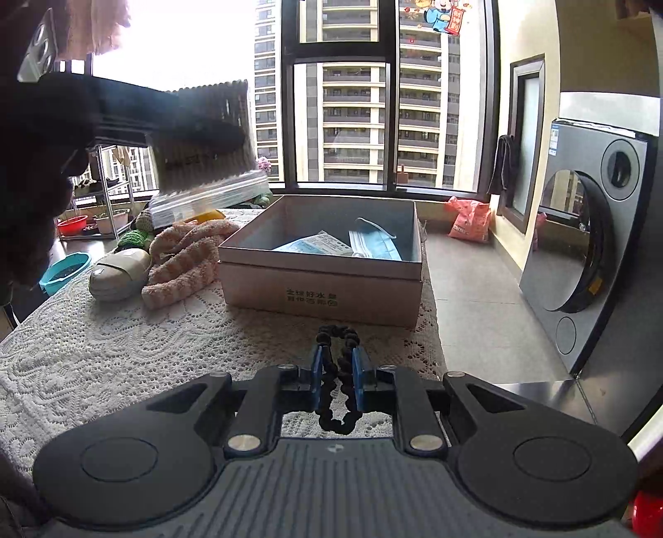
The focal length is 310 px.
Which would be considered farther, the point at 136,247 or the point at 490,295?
the point at 490,295

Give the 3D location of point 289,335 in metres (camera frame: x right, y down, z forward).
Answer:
(-0.041, 0.052, 0.279)

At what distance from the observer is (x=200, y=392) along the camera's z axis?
0.274ft

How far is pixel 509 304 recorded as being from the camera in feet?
4.041

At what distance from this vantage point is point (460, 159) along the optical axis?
186.9 centimetres

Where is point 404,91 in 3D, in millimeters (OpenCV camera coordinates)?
(447, -1196, 1678)

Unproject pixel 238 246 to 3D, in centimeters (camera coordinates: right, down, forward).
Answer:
(-10.6, -3.5, 33.0)

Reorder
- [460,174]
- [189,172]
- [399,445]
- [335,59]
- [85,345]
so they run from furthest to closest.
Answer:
[460,174]
[335,59]
[85,345]
[189,172]
[399,445]

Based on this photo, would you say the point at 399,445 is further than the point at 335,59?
No

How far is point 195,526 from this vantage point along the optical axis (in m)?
0.034

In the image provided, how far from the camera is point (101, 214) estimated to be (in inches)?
81.70

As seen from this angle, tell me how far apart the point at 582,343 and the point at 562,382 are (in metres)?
0.150

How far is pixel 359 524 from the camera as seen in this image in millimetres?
38

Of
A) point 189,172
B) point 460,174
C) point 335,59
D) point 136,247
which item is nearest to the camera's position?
point 189,172

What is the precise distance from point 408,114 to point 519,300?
1.320 meters

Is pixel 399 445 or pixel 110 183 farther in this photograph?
pixel 110 183

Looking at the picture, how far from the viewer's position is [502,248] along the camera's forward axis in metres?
1.620

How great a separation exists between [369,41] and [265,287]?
1942mm

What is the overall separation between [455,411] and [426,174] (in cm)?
210.6

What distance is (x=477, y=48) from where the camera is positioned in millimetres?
1451

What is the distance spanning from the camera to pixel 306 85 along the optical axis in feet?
5.684

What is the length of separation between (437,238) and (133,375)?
1.887 meters

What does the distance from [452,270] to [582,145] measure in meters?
0.923
